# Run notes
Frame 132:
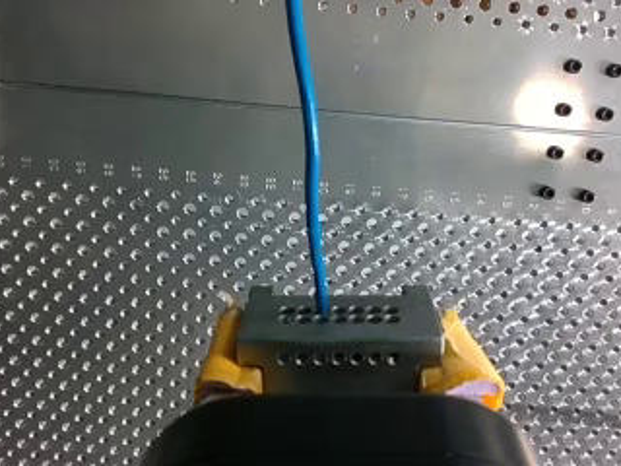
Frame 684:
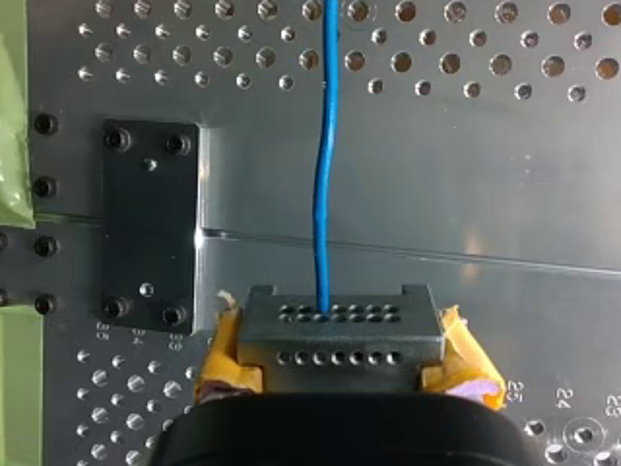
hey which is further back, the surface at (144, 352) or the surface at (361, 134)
surface at (144, 352)
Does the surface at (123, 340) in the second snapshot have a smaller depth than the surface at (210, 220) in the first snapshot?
Yes.
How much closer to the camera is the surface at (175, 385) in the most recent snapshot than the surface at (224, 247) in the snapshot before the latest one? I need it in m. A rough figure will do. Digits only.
0.16
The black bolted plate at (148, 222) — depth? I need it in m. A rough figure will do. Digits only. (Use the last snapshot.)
0.28
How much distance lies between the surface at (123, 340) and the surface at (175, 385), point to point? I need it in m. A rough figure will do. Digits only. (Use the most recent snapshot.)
0.03
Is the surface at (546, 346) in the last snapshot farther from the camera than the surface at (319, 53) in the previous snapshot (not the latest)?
No.
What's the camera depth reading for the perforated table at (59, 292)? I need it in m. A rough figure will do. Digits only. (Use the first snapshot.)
0.47
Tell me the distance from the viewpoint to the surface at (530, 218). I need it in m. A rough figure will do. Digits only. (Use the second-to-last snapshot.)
0.44
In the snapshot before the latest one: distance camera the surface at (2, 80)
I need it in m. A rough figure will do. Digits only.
0.42
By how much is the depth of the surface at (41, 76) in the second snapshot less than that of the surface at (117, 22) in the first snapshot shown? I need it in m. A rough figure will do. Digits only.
0.12
